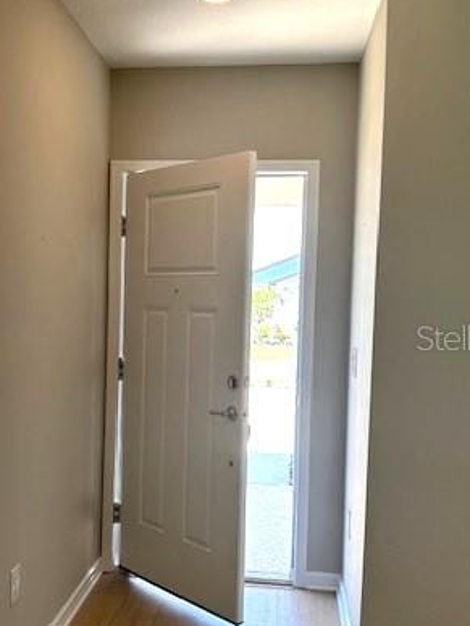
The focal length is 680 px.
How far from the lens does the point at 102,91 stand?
3144 mm

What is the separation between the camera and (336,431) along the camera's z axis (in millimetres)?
3208

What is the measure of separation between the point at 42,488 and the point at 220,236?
1.23 metres

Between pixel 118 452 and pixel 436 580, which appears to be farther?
pixel 118 452

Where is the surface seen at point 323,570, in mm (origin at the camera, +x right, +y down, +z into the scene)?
(416, 1216, 3227)

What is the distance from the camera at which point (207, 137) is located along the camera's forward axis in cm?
326

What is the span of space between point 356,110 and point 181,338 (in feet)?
4.30

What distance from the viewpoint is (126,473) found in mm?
3203

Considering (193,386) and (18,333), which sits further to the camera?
(193,386)

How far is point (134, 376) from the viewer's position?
318 centimetres

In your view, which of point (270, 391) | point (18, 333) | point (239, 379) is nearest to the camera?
point (18, 333)

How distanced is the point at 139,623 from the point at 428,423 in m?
1.46

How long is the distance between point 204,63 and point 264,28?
48 cm

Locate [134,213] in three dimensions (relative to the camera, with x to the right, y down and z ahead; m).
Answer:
(-0.47, -0.46, 3.20)

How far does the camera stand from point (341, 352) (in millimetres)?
3195

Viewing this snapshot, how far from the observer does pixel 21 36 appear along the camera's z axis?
2.17 m

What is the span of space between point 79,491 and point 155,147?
1634 mm

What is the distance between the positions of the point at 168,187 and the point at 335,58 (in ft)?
3.09

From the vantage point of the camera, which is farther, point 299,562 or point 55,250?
point 299,562

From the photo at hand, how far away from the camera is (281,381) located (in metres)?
5.83

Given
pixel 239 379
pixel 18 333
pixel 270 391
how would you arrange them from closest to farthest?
1. pixel 18 333
2. pixel 239 379
3. pixel 270 391

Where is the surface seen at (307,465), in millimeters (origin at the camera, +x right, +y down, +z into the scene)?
(337, 717, 3219)

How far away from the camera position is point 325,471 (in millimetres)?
3220
